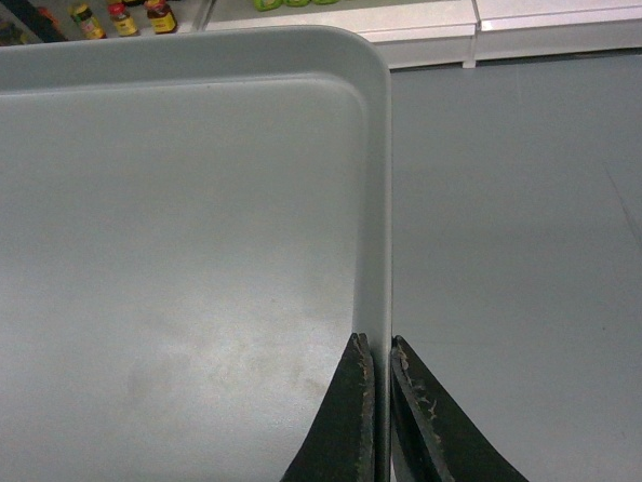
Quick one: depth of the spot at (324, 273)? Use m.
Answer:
0.116 meters
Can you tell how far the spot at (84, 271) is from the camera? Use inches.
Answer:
5.0 inches
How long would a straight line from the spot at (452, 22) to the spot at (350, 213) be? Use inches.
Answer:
53.8 inches
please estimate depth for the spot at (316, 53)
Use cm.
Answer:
15.0 centimeters
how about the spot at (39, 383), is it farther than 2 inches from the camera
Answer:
yep
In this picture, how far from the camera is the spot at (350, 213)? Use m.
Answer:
0.125 meters
